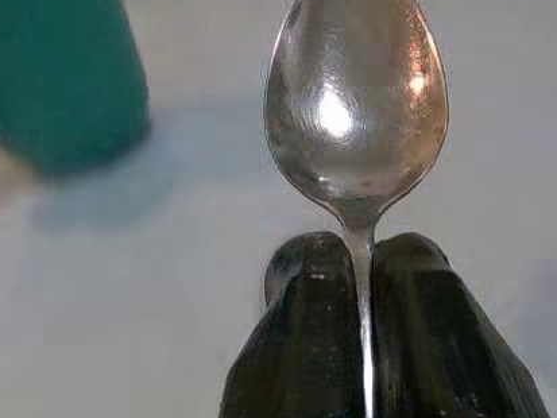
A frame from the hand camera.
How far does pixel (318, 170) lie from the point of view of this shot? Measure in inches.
4.4 inches or so.
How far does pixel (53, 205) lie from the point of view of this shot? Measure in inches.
9.1 inches or so.
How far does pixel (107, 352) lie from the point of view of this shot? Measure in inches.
6.5 inches or so.
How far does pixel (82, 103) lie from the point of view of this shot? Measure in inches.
9.0 inches or so.
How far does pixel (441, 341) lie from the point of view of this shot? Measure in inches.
2.6 inches or so.
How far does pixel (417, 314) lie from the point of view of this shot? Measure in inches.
2.8 inches or so.
